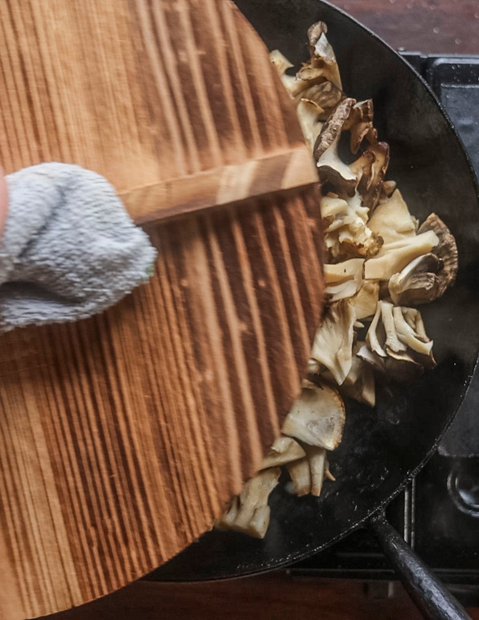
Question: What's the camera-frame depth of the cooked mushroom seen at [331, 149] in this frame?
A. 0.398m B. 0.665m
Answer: A

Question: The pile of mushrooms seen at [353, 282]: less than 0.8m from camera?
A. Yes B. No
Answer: A

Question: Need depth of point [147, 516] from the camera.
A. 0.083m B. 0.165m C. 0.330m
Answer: C

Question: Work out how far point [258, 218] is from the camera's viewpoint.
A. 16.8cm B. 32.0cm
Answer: B

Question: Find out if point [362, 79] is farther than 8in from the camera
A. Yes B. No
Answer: A

